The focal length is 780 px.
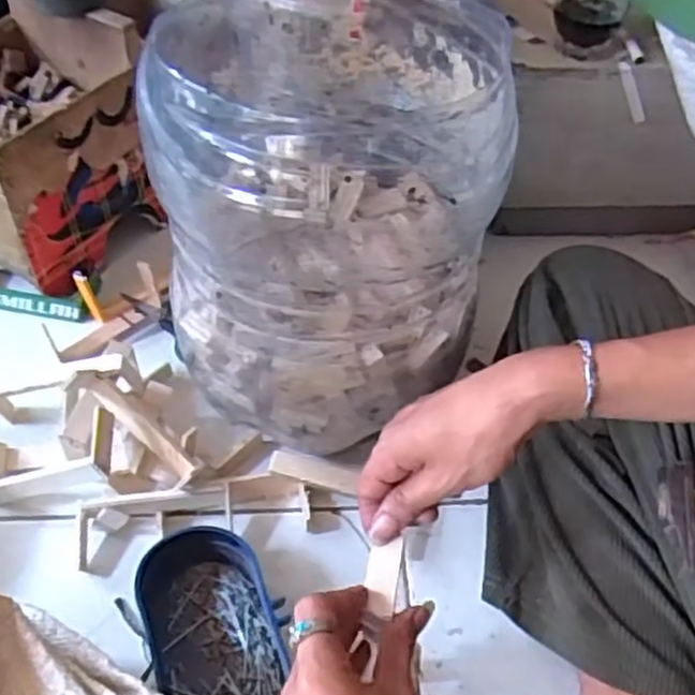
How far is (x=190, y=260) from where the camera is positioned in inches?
21.00

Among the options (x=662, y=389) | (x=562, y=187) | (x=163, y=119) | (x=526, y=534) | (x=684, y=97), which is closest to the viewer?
(x=662, y=389)

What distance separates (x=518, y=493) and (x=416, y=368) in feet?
0.418

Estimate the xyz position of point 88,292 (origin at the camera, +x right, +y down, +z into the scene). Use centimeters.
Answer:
(-23.4, -5.0, 71.3)

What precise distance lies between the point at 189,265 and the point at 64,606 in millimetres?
257

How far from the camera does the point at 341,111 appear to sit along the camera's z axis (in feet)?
2.119

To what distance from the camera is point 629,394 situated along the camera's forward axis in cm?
41.5

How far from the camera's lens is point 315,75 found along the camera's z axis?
0.626 metres

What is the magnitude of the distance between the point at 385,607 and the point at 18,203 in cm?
44.7

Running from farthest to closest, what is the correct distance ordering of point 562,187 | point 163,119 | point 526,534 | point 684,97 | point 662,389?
point 562,187 → point 684,97 → point 526,534 → point 163,119 → point 662,389

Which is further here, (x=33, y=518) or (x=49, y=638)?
(x=33, y=518)

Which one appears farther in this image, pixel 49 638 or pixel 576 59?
pixel 576 59

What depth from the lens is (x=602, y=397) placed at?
1.373 feet

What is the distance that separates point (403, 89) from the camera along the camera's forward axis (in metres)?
0.624

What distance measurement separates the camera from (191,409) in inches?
26.41

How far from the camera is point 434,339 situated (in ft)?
1.868

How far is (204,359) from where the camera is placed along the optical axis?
0.579m

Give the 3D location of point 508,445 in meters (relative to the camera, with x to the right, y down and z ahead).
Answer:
(0.090, 0.055, 0.430)

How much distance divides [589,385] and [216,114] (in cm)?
24.8

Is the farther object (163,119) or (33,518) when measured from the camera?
(33,518)

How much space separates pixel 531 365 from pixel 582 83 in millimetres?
374

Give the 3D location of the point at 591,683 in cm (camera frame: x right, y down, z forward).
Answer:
(15.8, 21.7, 49.4)

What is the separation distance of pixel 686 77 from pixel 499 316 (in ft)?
0.849
